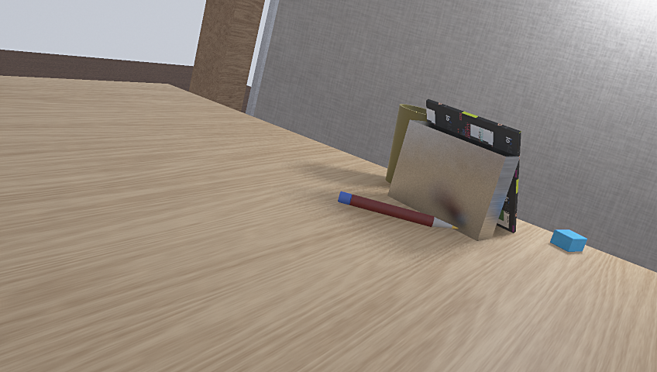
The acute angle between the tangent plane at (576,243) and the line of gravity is 1°.
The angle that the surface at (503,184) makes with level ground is 90°.
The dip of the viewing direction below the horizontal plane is 15°.
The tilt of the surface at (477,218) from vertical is 0°.
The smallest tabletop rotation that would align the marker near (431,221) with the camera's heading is 89°.
